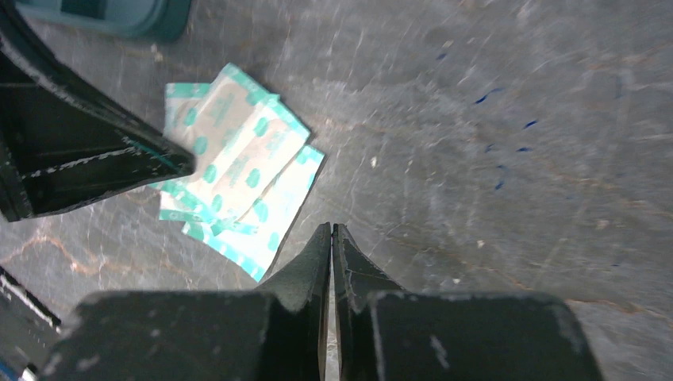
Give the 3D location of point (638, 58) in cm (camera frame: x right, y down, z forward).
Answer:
(14.6, -6.4, 16.3)

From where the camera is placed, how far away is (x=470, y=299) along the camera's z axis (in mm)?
34

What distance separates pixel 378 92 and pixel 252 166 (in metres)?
0.09

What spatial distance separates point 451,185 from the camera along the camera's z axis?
0.610 ft

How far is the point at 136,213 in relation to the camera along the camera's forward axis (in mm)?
238

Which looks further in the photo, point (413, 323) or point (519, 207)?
point (519, 207)

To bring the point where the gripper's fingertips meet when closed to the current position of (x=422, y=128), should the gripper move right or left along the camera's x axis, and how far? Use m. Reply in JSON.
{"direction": "right", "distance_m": 0.050}

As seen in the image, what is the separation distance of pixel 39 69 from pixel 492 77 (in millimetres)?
204

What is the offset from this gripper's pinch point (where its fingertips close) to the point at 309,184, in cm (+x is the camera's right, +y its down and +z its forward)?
(-1.4, -2.1, 5.6)

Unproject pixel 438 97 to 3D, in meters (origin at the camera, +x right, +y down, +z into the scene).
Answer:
(0.056, -0.051, 0.186)

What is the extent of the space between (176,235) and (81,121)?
0.315ft

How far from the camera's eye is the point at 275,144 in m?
0.21

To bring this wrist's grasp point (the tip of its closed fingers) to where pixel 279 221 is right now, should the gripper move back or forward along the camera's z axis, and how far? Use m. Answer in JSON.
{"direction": "forward", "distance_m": 0.061}

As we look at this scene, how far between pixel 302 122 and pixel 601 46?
15.8 cm

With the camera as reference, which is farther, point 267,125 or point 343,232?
point 267,125

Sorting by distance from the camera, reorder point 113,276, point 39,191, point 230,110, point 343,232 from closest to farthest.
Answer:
point 343,232 → point 39,191 → point 230,110 → point 113,276

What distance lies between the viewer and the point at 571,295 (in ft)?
0.57

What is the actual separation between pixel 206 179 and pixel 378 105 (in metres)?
0.12

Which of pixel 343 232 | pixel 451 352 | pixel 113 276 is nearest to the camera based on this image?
pixel 451 352

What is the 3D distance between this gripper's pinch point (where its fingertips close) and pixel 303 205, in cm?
6.1

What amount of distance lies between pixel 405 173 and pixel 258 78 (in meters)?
0.11

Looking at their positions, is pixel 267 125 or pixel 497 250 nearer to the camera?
pixel 497 250

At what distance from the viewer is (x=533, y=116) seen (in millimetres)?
175

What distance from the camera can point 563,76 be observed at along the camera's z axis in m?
0.17

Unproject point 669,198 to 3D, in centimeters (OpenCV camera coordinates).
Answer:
(15.9, 0.3, 16.2)

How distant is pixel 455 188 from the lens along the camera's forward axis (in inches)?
7.30

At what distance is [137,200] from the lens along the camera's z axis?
0.777 ft
